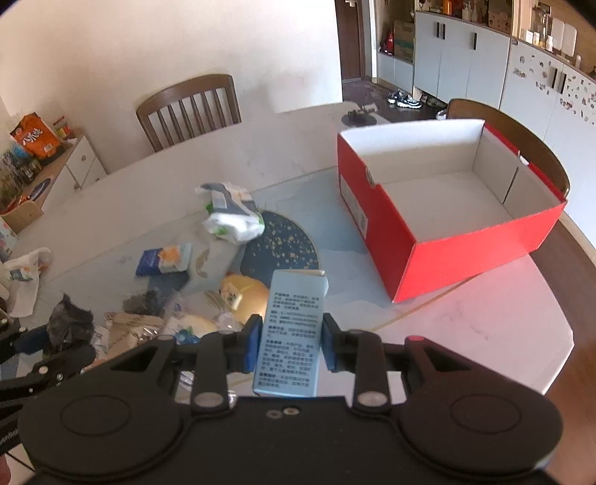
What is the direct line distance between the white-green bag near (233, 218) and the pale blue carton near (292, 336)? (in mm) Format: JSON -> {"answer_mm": 247}
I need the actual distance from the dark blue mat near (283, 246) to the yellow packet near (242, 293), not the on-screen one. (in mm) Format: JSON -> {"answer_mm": 116}
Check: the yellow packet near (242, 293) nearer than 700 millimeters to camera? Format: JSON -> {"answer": true}
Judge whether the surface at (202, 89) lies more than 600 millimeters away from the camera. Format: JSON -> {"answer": true}
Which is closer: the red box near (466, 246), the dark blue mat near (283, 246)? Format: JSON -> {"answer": "red box"}
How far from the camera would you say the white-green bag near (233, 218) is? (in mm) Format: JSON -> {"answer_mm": 346}
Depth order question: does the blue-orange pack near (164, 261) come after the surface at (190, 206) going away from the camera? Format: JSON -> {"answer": false}
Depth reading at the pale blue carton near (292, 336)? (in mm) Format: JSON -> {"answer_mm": 126}
